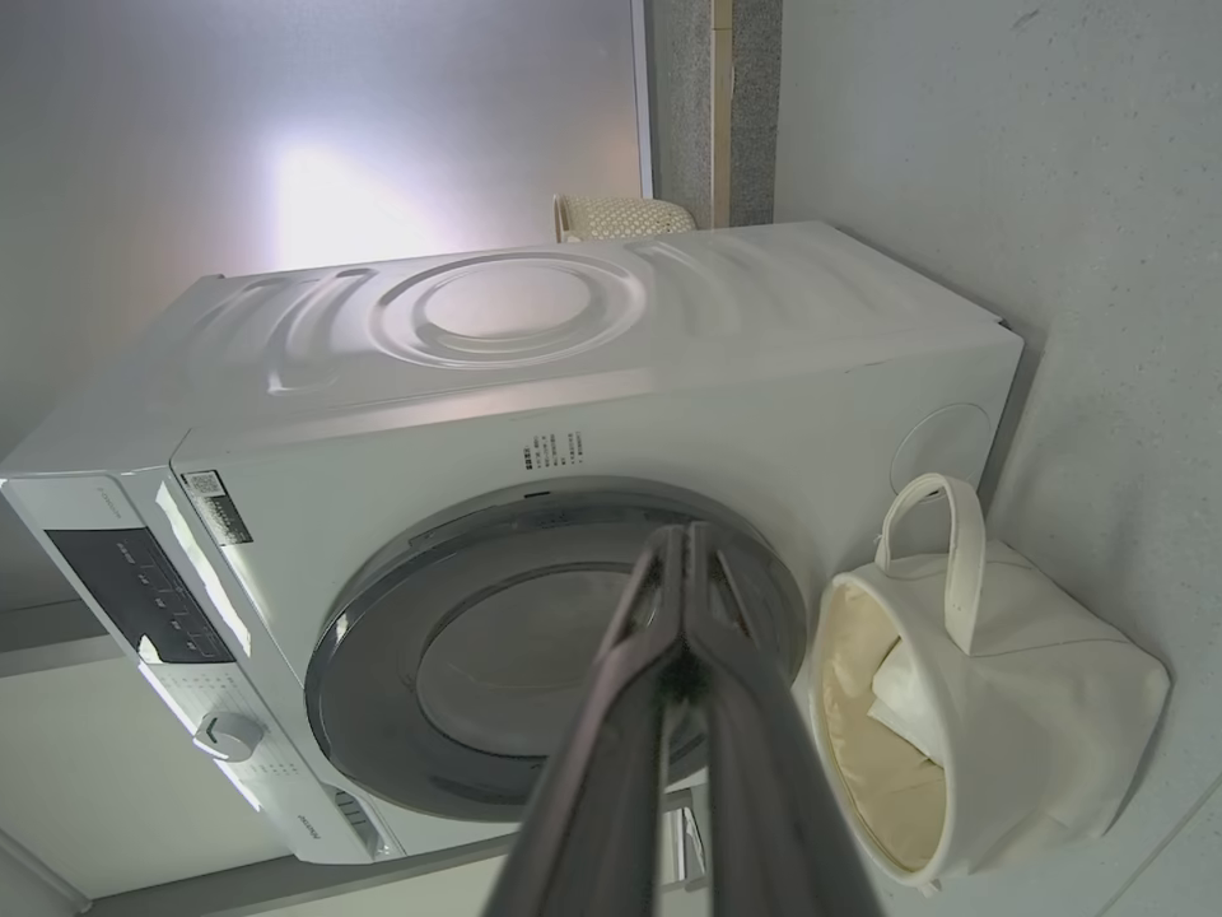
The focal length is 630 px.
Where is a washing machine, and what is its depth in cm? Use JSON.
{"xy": [343, 492], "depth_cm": 46.6}
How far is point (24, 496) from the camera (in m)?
0.412
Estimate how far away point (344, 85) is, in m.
1.100
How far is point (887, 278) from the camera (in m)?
0.700
